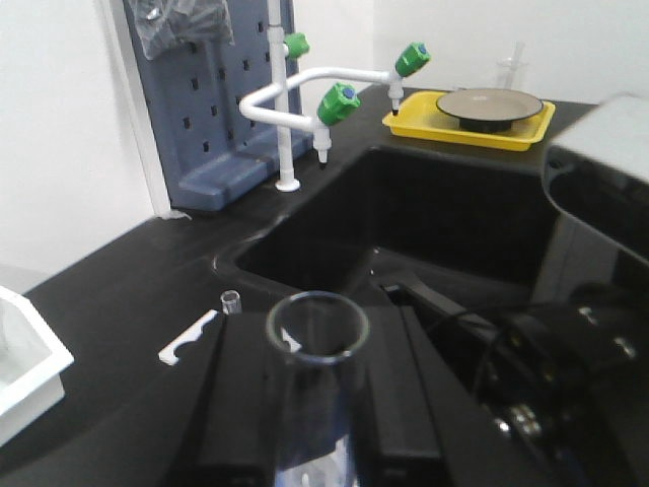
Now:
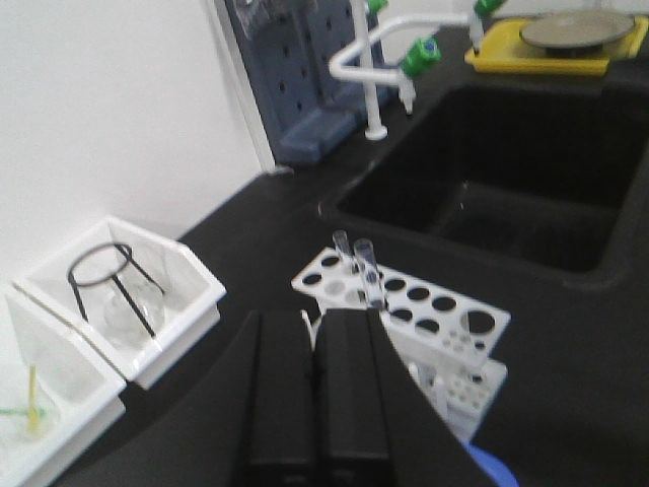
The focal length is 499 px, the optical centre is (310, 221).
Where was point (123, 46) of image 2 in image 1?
out of view
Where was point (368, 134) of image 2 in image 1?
[279, 186]
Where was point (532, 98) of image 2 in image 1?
[447, 167]
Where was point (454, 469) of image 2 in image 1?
on the gripper
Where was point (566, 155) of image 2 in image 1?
[477, 227]
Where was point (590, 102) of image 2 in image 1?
[502, 176]
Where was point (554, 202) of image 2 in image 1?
[463, 274]
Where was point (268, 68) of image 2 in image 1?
[171, 100]
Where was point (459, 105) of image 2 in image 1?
[375, 166]
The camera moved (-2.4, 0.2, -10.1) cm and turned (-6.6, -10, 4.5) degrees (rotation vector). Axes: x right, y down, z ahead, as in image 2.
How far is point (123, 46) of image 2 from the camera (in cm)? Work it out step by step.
In image 1: out of view, so can't triangulate
Estimated depth: about 71.7 cm
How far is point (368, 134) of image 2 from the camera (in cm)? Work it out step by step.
In image 1: (279, 186)
Lens distortion: small
Corrected for the turn = (279, 186) rotated by (6.6, 10, -4.5) degrees = (362, 126)
Parallax in y = 126 - 134 = -8 px, too small to triangulate
Estimated depth: about 100.5 cm
